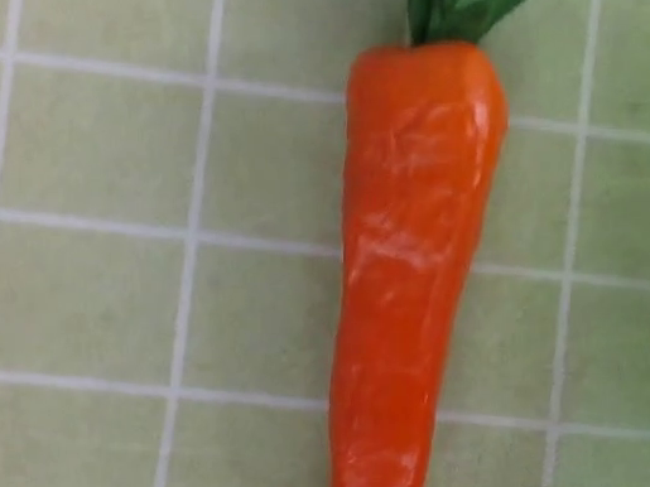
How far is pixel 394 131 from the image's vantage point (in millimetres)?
258

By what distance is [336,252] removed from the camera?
29.0cm

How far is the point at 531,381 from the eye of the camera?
286mm

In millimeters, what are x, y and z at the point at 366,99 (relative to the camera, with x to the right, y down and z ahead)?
(10, -33, 263)

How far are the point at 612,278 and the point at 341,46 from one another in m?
0.091

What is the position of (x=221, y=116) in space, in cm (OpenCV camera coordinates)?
(-2.5, -3.2, 29.4)

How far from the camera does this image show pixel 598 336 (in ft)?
0.939

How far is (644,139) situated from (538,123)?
28 mm

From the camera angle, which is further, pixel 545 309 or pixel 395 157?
pixel 545 309

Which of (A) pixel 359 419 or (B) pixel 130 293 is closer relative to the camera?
(A) pixel 359 419

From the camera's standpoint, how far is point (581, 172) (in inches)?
11.43

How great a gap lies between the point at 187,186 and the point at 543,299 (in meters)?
0.094

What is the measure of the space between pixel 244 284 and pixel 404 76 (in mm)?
68

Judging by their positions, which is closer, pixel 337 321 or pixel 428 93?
pixel 428 93

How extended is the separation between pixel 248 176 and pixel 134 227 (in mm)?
30

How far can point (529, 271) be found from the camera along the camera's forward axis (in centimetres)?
28.8

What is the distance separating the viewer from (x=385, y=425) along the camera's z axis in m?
0.261

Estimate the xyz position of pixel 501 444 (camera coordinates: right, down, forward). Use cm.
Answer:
(4.4, 5.1, 28.4)

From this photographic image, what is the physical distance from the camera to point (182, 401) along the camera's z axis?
288 millimetres

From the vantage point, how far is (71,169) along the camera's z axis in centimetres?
29.4

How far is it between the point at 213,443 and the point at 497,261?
8.4 centimetres
